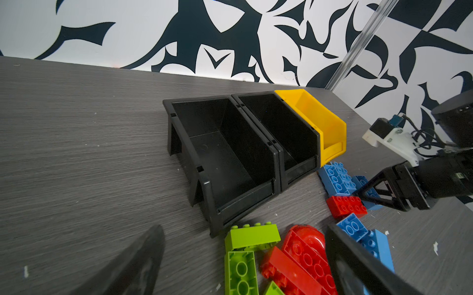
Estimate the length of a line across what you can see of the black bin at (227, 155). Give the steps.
Real span ≈ 18.5 cm
Edges: (184, 98), (253, 208)
Apparent span = sqrt((253 - 184)^2 + (208 - 98)^2) = 130 px
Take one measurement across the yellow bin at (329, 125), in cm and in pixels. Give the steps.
Real span ≈ 18.8 cm
Edges: (299, 89), (339, 155)
Apparent span = sqrt((339 - 299)^2 + (155 - 89)^2) = 77 px
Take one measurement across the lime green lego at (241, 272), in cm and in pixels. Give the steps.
Real span ≈ 3.5 cm
Edges: (225, 273), (256, 272)
Apparent span = sqrt((256 - 225)^2 + (273 - 272)^2) = 31 px
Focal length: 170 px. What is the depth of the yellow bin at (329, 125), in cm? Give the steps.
Depth = focal length * real span / apparent span = 170 * 18.8 / 77 = 41.5 cm
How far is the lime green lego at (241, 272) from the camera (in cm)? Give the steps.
Depth = focal length * real span / apparent span = 170 * 3.5 / 31 = 19.2 cm
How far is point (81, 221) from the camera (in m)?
0.18
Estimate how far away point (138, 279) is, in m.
0.08
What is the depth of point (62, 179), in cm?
20.6
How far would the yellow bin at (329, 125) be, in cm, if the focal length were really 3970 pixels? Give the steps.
Depth = focal length * real span / apparent span = 3970 * 18.8 / 77 = 969.3 cm
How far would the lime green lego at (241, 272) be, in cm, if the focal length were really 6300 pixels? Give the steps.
Depth = focal length * real span / apparent span = 6300 * 3.5 / 31 = 711.3 cm
